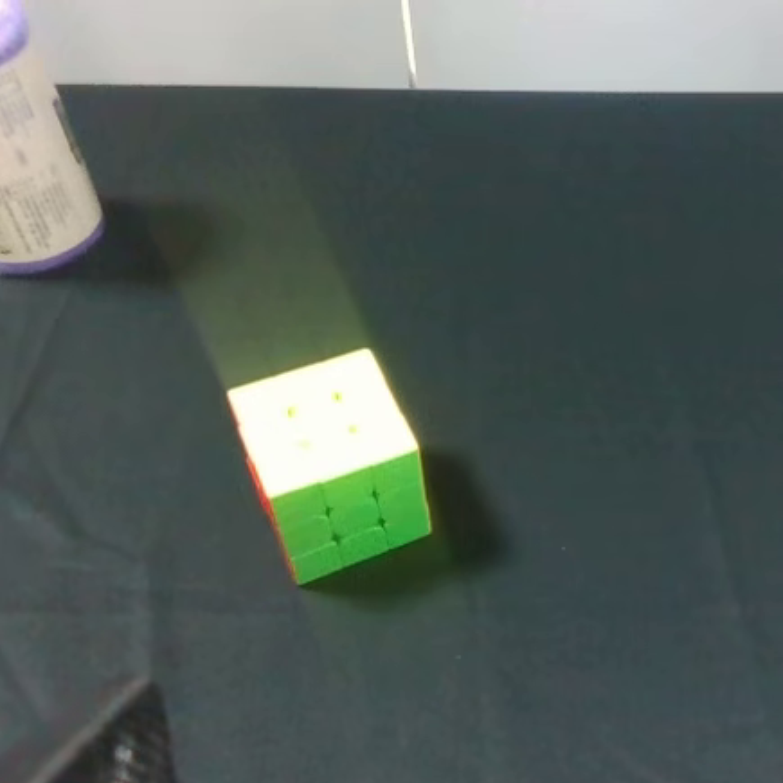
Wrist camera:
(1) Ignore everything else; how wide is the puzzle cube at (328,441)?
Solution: roughly 5.6 cm
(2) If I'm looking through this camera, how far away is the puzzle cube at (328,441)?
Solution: roughly 39.6 cm
